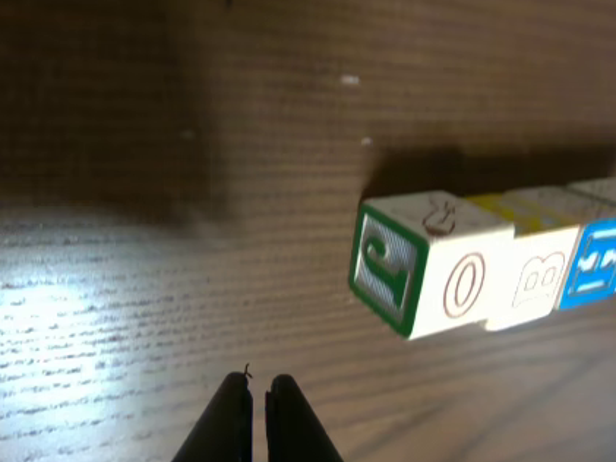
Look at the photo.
What depth does the camera see the spot at column 425, row 6 at? -> ~0.128 metres
please estimate depth for the spot at column 599, row 180 -> ~0.202 metres
Where along the depth axis is the spot at column 31, row 222, counting from the camera? -> ~0.097 metres
Is it the spot at column 84, row 446 or the spot at column 531, row 38 that's closer to the camera? -> The spot at column 84, row 446
The spot at column 261, row 266: less than 0.056 metres from camera? True or false? -> False
